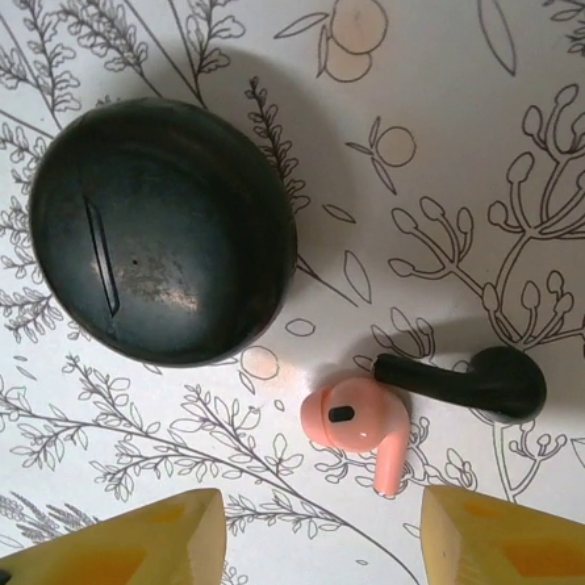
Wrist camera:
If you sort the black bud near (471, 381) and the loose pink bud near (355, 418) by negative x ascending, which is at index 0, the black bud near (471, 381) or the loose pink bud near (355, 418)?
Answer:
the black bud
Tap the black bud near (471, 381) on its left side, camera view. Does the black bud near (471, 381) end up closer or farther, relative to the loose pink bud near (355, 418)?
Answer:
farther
